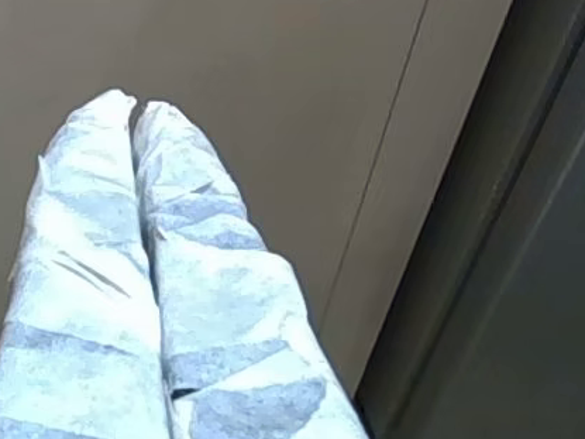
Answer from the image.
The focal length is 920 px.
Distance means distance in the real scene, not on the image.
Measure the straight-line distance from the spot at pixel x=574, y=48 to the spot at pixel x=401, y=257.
288 mm
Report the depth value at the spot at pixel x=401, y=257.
The spot at pixel x=401, y=257 sits about 951 mm away.
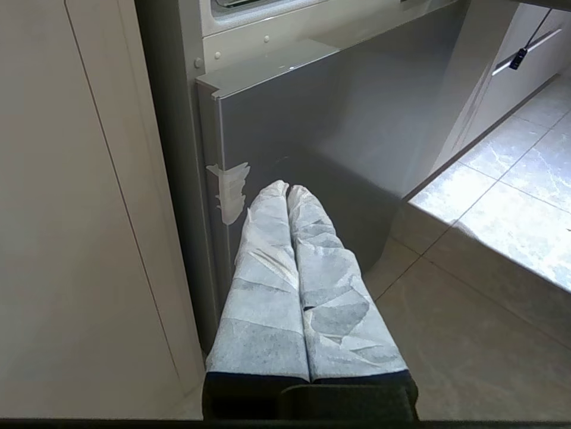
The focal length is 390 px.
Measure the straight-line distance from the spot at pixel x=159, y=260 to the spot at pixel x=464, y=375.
881 mm
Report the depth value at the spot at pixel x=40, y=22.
The spot at pixel x=40, y=22 sits about 308 mm away.
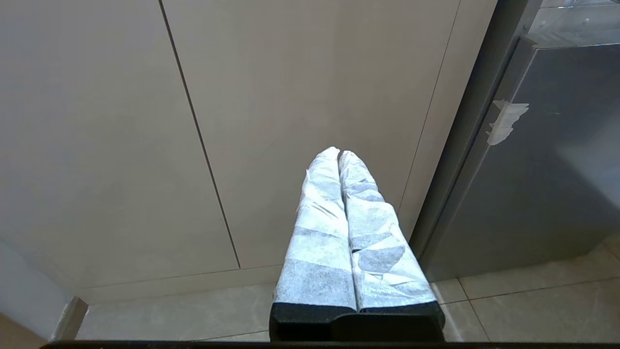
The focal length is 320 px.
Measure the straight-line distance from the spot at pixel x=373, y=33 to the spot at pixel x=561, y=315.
1059 mm
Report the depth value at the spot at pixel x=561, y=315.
The spot at pixel x=561, y=315 sits about 974 mm away.
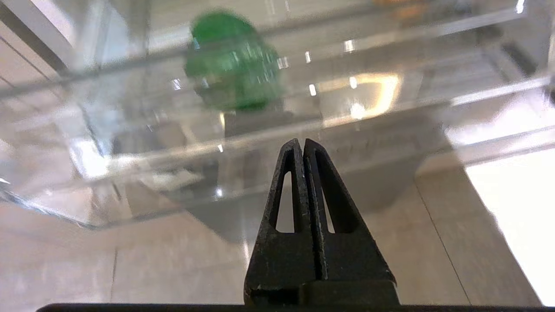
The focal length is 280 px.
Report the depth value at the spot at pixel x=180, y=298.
The spot at pixel x=180, y=298 sits about 1025 mm away.
